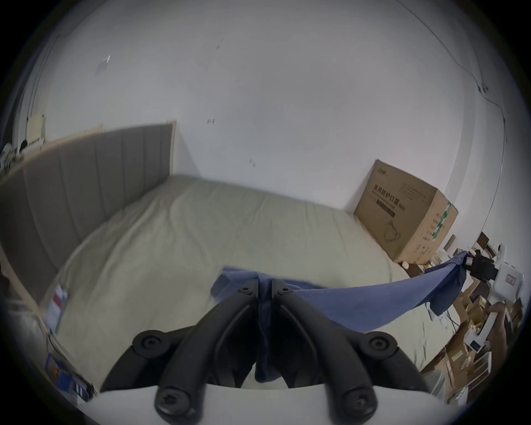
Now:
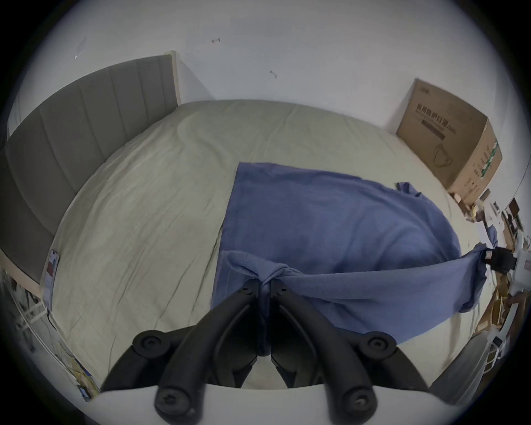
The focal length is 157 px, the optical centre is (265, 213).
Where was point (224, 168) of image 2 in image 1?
[206, 262]
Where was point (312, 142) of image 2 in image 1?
[270, 240]
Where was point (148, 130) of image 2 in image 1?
[145, 200]
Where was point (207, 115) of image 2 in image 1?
[194, 199]
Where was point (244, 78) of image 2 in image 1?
[228, 164]
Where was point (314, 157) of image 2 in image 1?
[268, 256]
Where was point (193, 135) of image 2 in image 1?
[183, 224]
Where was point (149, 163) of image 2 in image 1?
[150, 242]
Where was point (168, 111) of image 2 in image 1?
[161, 181]
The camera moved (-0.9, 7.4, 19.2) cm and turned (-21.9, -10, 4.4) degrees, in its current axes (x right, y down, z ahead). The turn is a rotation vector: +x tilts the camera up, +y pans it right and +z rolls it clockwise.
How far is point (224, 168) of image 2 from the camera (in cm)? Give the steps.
Same point in image 1: (206, 262)
Lens distortion: too large to triangulate
Estimated depth ≈ 31.3 cm
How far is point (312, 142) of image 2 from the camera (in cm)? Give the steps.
Same point in image 1: (270, 240)
Lens distortion: too large to triangulate
Estimated depth ≈ 42.7 cm
